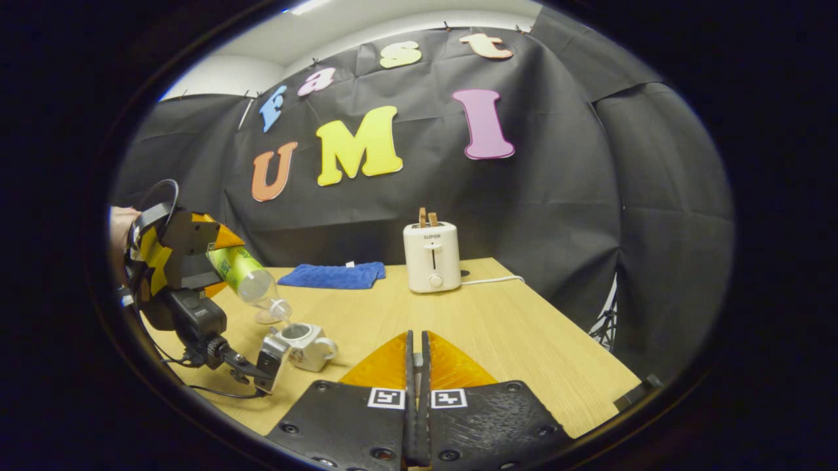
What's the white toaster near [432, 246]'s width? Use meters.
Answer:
Around 0.123 meters across.
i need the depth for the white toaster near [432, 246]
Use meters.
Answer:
It's about 0.457 meters away.
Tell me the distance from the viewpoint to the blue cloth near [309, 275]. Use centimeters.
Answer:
The camera is 61.2 centimeters from the blue cloth near [309, 275].
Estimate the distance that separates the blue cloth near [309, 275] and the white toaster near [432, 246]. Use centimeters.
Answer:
roughly 44.0 centimeters
